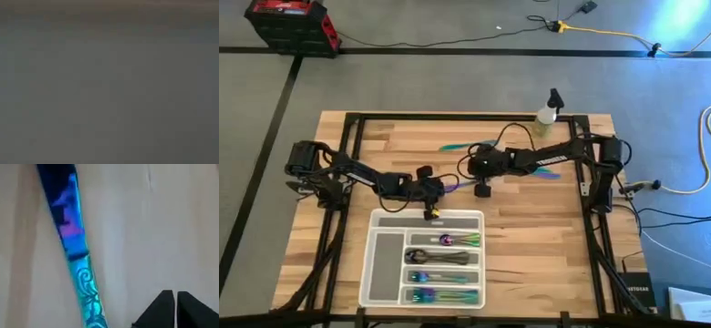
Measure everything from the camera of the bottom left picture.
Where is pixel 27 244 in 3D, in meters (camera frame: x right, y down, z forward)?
(-0.039, 0.000, 0.139)

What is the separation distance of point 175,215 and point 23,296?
0.282ft

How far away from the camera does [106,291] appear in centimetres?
13.1

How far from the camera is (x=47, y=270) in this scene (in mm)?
134

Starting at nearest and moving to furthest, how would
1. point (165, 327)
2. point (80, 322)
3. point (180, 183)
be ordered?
point (165, 327) < point (80, 322) < point (180, 183)

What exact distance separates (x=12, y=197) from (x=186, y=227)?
0.300 feet

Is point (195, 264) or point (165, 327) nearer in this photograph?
point (165, 327)

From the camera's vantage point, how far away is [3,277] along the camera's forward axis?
0.133 meters

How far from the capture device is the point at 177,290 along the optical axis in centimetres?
13.1

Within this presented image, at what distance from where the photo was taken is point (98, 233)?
141mm

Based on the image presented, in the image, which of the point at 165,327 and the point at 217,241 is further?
the point at 217,241

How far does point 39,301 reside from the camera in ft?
0.424

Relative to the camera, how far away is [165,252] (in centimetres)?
13.8

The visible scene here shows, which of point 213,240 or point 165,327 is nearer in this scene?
point 165,327

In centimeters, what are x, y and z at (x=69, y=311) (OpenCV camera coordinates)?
(-1.7, 3.0, 12.8)

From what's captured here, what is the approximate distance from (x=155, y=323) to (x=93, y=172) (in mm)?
103

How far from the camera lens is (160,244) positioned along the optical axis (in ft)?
0.457

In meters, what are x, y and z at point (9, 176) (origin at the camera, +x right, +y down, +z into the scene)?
(-0.051, -0.036, 0.153)

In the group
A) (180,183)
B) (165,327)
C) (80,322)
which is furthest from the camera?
(180,183)

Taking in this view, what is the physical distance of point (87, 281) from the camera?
0.129 metres

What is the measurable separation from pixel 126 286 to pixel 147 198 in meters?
0.050

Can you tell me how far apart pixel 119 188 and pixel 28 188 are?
0.154ft

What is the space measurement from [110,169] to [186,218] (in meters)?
0.051
